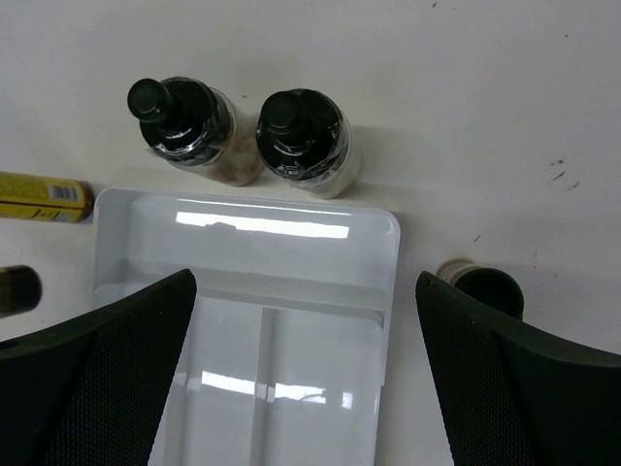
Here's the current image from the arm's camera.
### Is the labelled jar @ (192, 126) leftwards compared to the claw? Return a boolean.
True

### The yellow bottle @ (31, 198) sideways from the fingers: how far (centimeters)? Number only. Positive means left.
23.9

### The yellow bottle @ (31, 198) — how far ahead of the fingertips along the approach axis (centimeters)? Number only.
14.3

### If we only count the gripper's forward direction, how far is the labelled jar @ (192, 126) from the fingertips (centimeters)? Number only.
12.8

